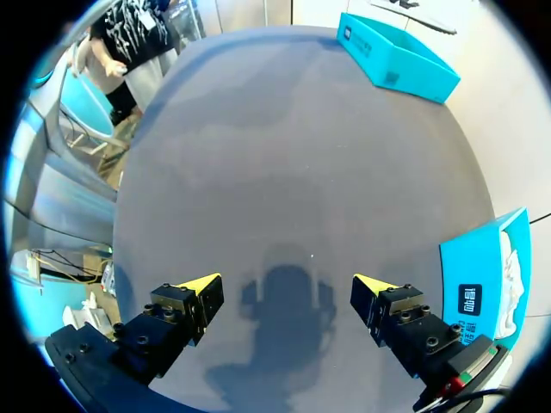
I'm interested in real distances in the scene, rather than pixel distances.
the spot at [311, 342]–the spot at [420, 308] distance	210 mm
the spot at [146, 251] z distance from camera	242 mm
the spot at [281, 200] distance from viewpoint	267 mm
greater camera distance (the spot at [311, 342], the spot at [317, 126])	the spot at [317, 126]
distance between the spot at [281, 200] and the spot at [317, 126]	158 mm
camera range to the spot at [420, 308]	60 mm
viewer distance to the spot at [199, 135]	303 mm
